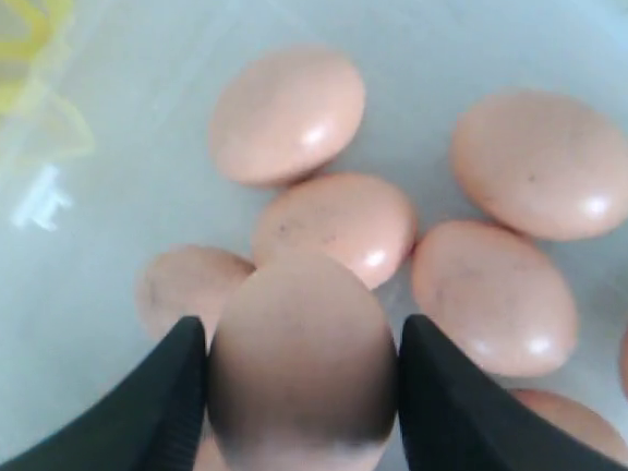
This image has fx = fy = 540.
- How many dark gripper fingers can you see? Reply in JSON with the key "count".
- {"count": 2}
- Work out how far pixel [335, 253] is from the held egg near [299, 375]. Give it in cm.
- 7.9 cm
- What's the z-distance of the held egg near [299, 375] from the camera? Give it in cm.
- 10.0 cm
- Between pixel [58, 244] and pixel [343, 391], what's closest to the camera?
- pixel [343, 391]
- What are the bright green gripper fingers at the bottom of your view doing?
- The gripper fingers are black, not bright green, and they are on either side of an egg.
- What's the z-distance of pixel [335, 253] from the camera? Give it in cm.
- 17.7 cm
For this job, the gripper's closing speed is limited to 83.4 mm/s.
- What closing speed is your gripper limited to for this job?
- My gripper's closing speed is limited to 83.4 mm/s.
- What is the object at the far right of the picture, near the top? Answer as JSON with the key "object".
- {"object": "egg"}
